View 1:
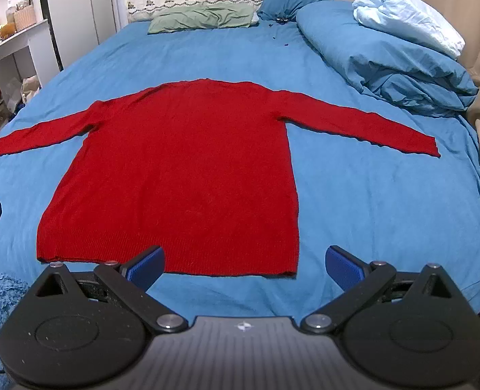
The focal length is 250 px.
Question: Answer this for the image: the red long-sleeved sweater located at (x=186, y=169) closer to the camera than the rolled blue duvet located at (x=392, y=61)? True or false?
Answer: true

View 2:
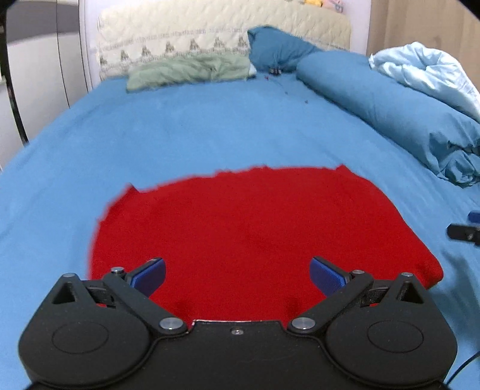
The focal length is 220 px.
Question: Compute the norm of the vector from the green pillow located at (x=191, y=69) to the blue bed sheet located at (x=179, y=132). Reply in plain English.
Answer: It's about 57.7 centimetres.

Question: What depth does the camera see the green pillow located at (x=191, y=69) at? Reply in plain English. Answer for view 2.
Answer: It's about 85.9 centimetres away.

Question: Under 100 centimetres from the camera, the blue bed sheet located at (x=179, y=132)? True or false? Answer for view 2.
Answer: true

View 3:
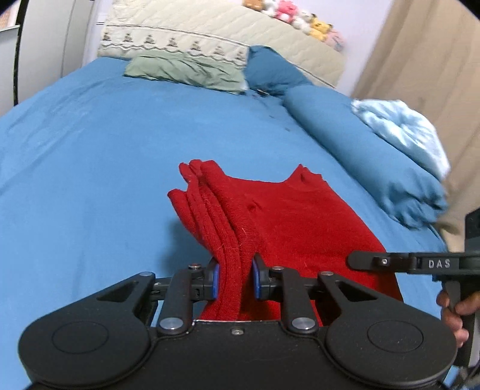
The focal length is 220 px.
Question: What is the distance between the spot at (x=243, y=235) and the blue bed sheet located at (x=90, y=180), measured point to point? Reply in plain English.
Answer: Around 31.7 centimetres.

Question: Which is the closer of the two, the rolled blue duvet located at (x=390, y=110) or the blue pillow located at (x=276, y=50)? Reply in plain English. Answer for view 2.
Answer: That's the rolled blue duvet.

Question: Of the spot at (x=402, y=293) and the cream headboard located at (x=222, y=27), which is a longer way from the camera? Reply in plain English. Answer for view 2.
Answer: The cream headboard located at (x=222, y=27) is farther.

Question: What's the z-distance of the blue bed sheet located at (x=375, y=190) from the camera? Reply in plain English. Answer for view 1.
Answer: Roughly 28.3 centimetres from the viewpoint.

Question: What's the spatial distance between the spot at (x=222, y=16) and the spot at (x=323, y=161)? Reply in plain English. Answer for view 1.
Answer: It's about 122.0 centimetres.

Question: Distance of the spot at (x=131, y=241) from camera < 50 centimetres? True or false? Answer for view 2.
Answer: true

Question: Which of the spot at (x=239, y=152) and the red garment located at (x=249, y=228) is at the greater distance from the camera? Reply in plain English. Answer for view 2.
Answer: The spot at (x=239, y=152) is more distant.

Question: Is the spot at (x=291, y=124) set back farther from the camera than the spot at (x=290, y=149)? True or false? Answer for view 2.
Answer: true

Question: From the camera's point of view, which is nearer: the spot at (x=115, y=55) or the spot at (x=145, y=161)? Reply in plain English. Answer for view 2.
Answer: Looks like the spot at (x=145, y=161).

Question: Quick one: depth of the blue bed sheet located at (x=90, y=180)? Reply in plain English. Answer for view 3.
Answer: That's 31.9 centimetres.

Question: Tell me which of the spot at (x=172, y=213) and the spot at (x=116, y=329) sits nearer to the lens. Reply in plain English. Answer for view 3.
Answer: The spot at (x=116, y=329) is nearer.

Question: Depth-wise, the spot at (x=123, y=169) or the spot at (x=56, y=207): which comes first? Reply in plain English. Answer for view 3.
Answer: The spot at (x=56, y=207) is closest.

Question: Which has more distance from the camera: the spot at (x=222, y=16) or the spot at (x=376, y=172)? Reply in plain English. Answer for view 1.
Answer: My answer is the spot at (x=222, y=16).

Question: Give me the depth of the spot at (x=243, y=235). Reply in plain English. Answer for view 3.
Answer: That's 14.5 centimetres.

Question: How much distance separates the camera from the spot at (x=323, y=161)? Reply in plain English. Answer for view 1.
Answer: It's roughly 31.9 centimetres from the lens.

